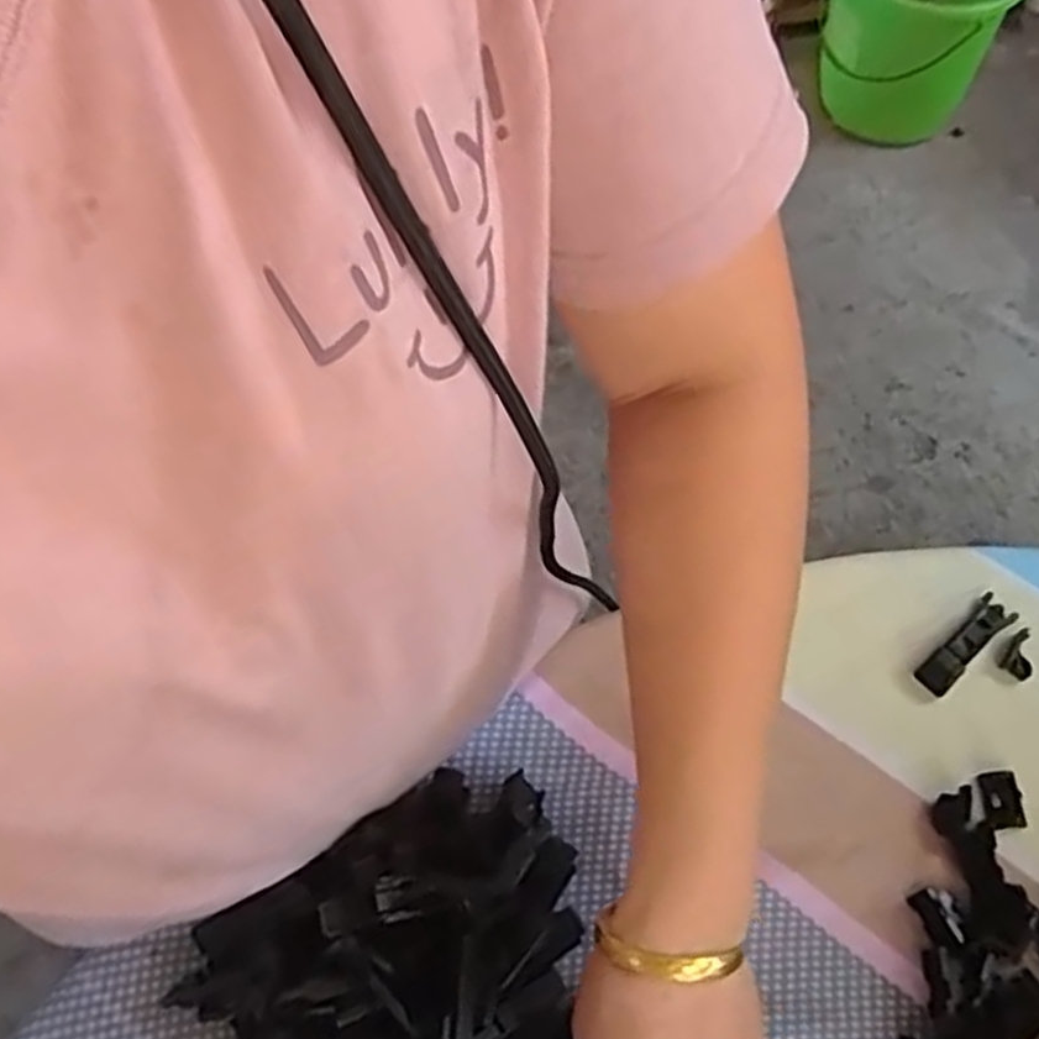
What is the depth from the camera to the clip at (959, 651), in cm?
51.4
